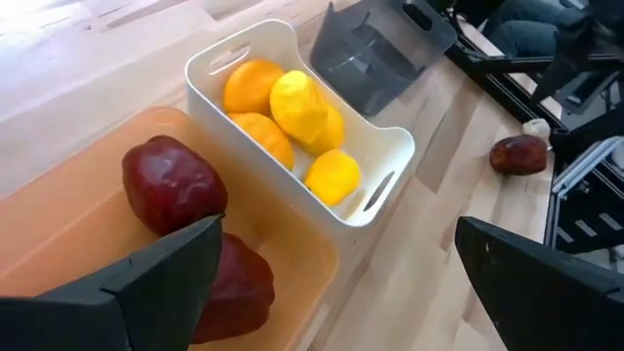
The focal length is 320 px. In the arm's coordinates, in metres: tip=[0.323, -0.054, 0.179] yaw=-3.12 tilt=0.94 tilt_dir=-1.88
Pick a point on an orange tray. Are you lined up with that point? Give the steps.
Orange tray: pixel (58, 234)
Spot straight below the gripper: (252, 294)
Error right in the picture: about -0.136 m
Error up in the picture: about 0.042 m
Picture right, in the arm's axes = (cos(yaw), sin(yaw)) = (cos(-3.12), sin(-3.12)) = (-1.000, -0.022)
Picture up, in the arm's axes = (-sin(yaw), cos(yaw)) = (0.022, -1.000)
Move = error right * picture right + error up * picture up = -0.136 * (-1.000, -0.022) + 0.042 * (0.022, -1.000) = (0.137, -0.039) m
Target = tip + move = (0.323, -0.054) + (0.137, -0.039) = (0.460, -0.093) m
Length of the move = sqrt(0.137^2 + (-0.039)^2) = 0.142 m
Lined up (within 0.02 m)? 0.142 >= 0.02, so no
